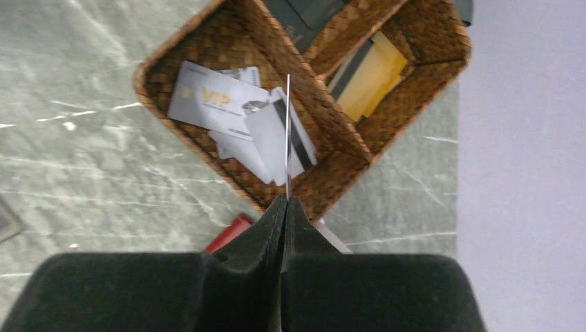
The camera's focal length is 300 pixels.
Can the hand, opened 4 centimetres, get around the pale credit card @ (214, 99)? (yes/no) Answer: No.
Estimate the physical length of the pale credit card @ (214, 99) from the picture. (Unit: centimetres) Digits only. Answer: 8
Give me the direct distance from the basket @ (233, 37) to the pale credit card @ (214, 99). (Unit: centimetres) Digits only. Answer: 6
